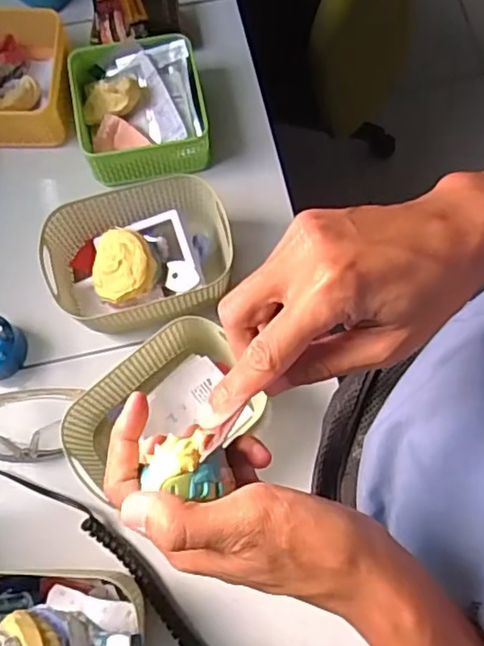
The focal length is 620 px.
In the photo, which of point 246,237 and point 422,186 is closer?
point 246,237

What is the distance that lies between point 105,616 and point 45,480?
15.7cm

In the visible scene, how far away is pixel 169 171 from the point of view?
2.186 ft

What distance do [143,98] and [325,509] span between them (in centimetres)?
54.5

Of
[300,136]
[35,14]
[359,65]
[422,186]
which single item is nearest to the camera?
[35,14]

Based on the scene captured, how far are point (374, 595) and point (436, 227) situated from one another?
0.165m

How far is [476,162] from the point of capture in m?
1.690

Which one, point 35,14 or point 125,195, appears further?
point 35,14

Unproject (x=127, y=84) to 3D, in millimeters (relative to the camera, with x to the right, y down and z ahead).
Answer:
(-116, -241, 630)

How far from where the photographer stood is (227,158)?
2.214ft

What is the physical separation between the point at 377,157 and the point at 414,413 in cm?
123.5

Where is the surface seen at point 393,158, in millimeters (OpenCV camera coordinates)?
(382, -414, 1554)

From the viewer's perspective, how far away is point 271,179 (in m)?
0.673

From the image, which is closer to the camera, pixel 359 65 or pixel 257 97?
pixel 257 97

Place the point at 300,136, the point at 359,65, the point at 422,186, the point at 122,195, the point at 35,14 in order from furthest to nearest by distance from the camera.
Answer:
1. the point at 422,186
2. the point at 300,136
3. the point at 359,65
4. the point at 35,14
5. the point at 122,195

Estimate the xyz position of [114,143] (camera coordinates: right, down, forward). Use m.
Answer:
(-0.133, -0.189, 0.654)

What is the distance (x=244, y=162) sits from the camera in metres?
0.677

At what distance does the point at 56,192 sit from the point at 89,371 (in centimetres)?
27.3

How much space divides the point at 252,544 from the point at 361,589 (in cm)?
5.0

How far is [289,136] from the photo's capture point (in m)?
1.426

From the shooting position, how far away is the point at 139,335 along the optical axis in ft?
2.056

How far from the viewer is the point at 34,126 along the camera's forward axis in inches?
25.87

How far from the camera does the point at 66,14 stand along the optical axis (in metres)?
0.716
